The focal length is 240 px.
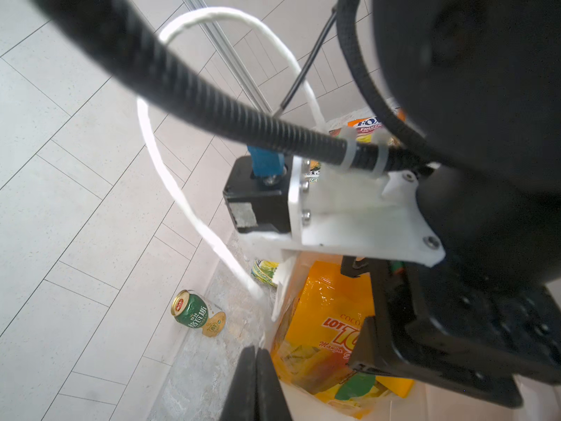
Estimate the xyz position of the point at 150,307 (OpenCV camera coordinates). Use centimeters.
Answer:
(-32.0, 22.3, 53.0)

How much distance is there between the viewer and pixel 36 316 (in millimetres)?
372

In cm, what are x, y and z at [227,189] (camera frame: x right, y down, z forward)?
(-2.6, -0.9, 10.9)

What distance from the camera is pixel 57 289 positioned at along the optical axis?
0.399 m

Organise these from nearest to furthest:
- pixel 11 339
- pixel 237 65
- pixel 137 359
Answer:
pixel 11 339
pixel 137 359
pixel 237 65

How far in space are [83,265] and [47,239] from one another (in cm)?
7.8

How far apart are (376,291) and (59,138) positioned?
0.599m

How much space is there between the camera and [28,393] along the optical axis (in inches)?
13.90

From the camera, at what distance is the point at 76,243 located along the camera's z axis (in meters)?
0.430

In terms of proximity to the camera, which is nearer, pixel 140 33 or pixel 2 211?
pixel 140 33

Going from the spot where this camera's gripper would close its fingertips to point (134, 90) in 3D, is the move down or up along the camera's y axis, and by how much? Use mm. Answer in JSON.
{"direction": "up", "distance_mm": 79}

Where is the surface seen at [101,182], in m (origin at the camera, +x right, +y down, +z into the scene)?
(-0.395, -0.058, 0.473)

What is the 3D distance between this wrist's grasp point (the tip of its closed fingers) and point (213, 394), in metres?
0.456

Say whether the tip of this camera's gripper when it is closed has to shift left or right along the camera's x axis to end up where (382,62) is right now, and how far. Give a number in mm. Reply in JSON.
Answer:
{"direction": "right", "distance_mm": 36}

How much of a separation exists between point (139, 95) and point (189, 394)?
587 millimetres

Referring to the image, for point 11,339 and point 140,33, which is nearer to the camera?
point 140,33

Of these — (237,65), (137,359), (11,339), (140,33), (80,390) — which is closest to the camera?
(140,33)

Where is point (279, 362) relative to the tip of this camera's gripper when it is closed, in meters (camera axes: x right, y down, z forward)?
(0.011, 0.085, 0.137)

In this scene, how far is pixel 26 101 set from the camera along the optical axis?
1.276 feet

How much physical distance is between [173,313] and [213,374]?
0.468 ft

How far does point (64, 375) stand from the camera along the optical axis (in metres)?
0.394

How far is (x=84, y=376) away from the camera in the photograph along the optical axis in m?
0.418

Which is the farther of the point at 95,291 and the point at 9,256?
the point at 95,291

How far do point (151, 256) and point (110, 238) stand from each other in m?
0.100

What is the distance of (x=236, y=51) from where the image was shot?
76.9 centimetres

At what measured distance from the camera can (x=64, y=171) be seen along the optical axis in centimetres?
42.4

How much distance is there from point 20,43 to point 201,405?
2.383 feet
